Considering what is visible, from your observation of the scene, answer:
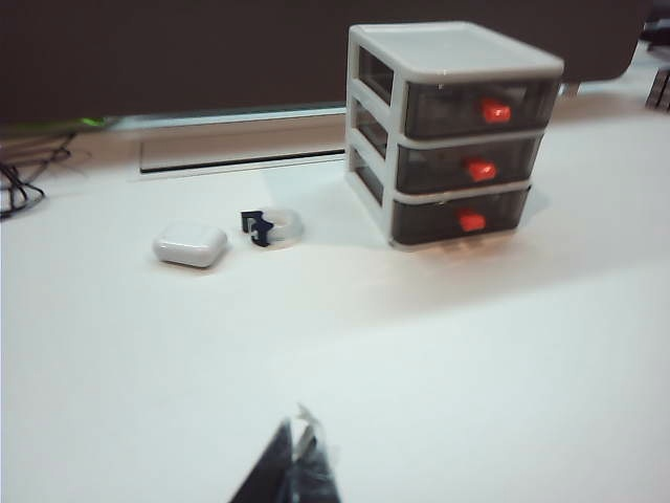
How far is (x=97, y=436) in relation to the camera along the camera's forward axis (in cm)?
27.4

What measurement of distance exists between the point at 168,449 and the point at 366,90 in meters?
0.330

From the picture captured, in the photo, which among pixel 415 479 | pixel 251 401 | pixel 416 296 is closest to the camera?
pixel 415 479

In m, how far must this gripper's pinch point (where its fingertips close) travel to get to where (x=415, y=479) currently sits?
0.186

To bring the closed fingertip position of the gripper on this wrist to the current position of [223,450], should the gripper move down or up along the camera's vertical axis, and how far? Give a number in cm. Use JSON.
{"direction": "down", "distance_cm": 7.3}

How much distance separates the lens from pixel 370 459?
0.264m

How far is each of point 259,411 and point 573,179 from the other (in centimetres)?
44.7

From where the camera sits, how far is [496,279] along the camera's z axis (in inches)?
15.62

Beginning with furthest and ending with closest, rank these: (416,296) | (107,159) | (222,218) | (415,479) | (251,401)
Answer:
(107,159), (222,218), (416,296), (251,401), (415,479)

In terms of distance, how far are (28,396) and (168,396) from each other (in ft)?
0.282

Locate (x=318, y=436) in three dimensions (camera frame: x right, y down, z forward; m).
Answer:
(-0.015, 0.106, 0.276)

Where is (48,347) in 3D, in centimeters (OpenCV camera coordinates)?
(-20.3, 6.5, 32.8)

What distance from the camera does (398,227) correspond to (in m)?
0.417

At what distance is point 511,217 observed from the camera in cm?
44.6

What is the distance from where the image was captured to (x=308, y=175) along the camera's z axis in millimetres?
544

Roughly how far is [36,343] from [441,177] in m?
0.326

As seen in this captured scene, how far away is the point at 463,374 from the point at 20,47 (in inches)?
23.41

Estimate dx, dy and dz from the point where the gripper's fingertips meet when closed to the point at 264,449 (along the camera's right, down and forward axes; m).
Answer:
(-0.036, 0.072, 0.174)

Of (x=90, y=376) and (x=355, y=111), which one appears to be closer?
(x=90, y=376)

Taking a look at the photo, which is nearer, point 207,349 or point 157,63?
point 207,349

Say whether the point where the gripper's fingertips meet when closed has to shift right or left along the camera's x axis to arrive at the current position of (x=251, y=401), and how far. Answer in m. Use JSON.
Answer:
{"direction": "left", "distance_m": 0.048}

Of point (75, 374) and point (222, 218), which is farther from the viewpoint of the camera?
point (222, 218)

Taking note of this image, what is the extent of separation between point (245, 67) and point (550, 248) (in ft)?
1.454

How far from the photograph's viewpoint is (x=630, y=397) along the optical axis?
0.301 m

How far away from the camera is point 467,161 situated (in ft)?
1.289

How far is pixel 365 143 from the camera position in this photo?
46.2cm

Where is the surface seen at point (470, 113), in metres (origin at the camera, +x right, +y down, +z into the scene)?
(0.097, -0.106, 0.364)
